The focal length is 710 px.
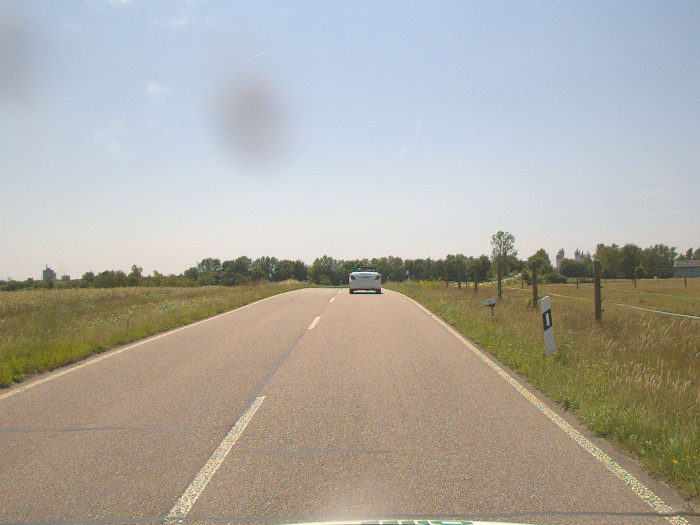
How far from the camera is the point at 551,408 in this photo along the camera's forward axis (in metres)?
7.26

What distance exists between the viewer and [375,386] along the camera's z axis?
27.7 feet

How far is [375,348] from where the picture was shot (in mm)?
11989

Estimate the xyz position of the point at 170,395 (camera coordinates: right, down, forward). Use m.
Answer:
(-2.00, 1.42, 8.00)

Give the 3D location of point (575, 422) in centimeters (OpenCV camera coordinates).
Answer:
(213, 144, 659)

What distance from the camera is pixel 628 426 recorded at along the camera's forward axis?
234 inches

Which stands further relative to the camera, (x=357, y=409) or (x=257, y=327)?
(x=257, y=327)

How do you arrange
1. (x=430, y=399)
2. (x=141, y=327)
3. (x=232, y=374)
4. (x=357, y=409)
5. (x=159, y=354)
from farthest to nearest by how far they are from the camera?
(x=141, y=327)
(x=159, y=354)
(x=232, y=374)
(x=430, y=399)
(x=357, y=409)

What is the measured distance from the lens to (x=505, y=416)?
6.87 m

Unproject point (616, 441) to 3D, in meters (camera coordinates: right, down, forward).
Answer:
(2.25, 1.44, 5.87)

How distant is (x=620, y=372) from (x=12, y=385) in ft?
24.3

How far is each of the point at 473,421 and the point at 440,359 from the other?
13.6 feet

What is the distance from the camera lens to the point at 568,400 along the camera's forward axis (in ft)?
24.5

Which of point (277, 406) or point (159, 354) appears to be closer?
point (277, 406)

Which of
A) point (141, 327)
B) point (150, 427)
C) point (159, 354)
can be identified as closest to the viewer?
point (150, 427)

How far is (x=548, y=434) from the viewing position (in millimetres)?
6276

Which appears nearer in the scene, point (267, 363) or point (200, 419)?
point (200, 419)

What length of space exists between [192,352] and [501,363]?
502 cm

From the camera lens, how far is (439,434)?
6.14m

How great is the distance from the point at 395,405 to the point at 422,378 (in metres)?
1.70

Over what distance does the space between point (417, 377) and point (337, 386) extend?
1.19 meters

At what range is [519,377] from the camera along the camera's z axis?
9.17 meters

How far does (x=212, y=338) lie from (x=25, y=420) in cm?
685
